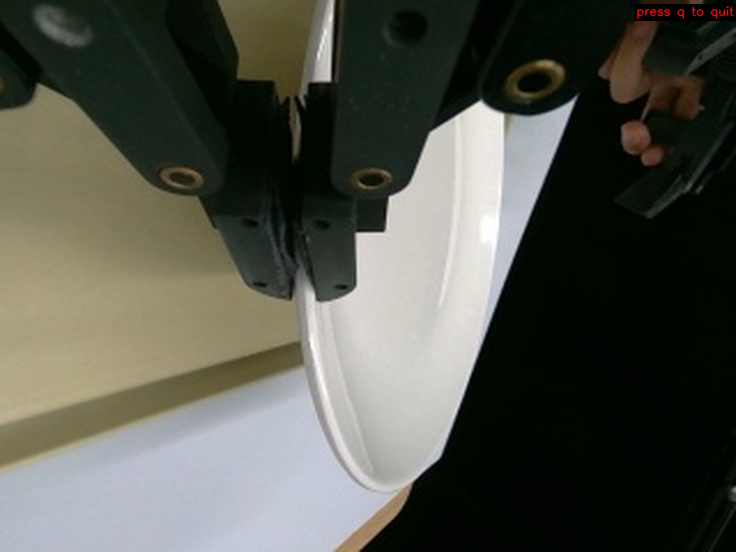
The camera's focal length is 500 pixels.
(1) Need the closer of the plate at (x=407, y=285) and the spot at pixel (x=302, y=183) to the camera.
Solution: spot at pixel (x=302, y=183)
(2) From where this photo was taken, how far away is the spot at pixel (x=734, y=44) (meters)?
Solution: 0.262
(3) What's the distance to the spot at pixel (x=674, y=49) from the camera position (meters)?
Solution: 0.240
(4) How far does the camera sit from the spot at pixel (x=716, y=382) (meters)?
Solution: 1.033
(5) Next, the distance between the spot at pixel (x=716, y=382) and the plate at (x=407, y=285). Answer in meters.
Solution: 1.089
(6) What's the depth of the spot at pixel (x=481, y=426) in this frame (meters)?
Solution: 1.220
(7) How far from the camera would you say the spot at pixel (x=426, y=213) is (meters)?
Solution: 0.224
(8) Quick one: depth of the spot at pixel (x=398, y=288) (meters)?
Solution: 0.208
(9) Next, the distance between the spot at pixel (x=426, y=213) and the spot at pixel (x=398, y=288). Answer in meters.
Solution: 0.039
